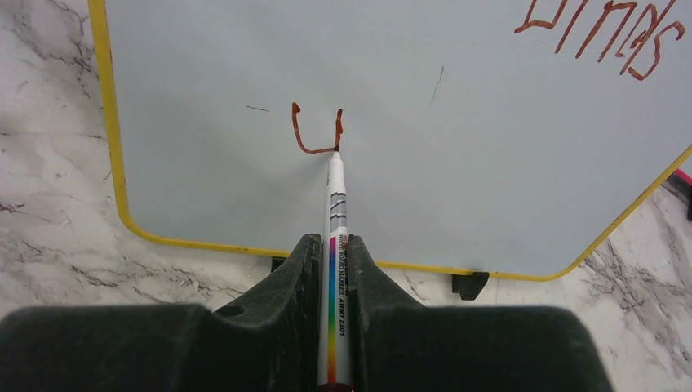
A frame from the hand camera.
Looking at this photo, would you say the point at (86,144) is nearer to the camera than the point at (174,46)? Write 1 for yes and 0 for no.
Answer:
0
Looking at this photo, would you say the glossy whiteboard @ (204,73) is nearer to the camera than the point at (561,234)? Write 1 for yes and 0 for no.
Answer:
1
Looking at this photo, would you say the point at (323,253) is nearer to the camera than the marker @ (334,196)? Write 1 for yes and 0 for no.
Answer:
1
